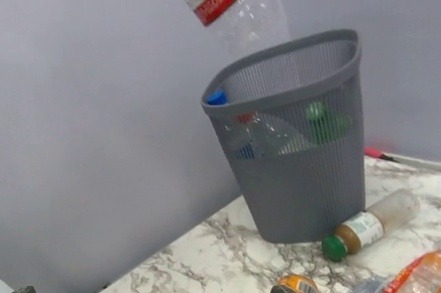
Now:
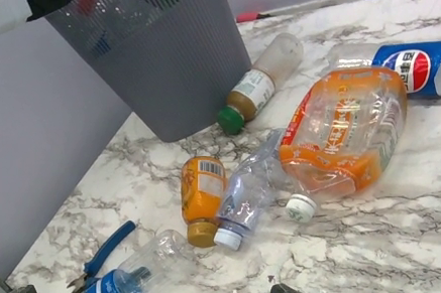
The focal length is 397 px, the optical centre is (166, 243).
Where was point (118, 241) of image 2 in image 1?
out of view
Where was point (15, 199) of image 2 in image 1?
[114, 238]
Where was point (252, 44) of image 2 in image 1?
[370, 181]
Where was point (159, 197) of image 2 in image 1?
[246, 290]
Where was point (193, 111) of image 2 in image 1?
[301, 226]
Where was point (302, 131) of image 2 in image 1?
[402, 291]
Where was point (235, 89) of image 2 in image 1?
[347, 223]
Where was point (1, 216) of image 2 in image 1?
[97, 249]
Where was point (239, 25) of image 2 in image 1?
[361, 157]
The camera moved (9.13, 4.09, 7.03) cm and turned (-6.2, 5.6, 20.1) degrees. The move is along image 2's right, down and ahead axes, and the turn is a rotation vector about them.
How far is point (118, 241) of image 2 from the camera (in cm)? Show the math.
In image 1: out of view, so can't triangulate
Depth by eye: about 63.9 cm
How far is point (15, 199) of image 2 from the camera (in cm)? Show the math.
In image 1: (114, 238)
Lens distortion: small
With the camera's turn undone = (114, 238) rotated by (6.2, -5.6, -20.1) degrees = (68, 221)
Disparity in x = 68 - 15 = 53 px
Pixels from centre = 68 - 166 = -98 px
Depth = (focal length * move right - pixels from centre * move ahead) / disparity = (397 * 9.13 - (-98) * 7.03) / 53 = (3624.61 - (-688.94)) / 53 = 4313.55 / 53 = 81.4 cm
